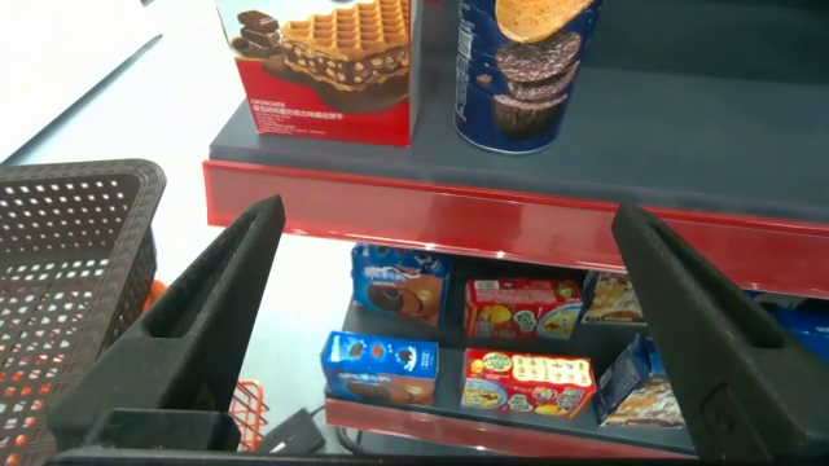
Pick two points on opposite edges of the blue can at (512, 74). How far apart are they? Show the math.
Real span ≈ 6.0 cm
Edges: (458, 73), (575, 77)
Apparent span = √((575 − 458)² + (77 − 73)²) = 117 px
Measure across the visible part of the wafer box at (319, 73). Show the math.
Real span ≈ 9.5 cm
Edges: (240, 73), (417, 73)
Apparent span = 417 − 240 = 177 px
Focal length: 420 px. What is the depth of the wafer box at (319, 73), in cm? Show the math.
Distance from the camera = focal length × real span ÷ apparent span = 420 × 9.5 ÷ 177 = 22.5 cm
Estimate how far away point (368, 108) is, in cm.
22.9
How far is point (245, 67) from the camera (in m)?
0.222
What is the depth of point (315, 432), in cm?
90.0
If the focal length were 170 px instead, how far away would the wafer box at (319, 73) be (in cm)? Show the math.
Distance from the camera = focal length × real span ÷ apparent span = 170 × 9.5 ÷ 177 = 9.1 cm
